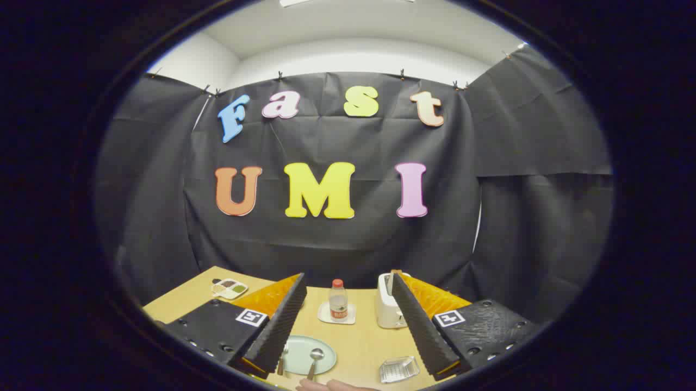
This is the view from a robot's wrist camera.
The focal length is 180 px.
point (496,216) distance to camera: 0.66 m
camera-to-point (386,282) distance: 0.55 m
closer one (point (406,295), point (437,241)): point (406,295)
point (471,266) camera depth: 0.77 m
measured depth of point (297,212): 0.84 m
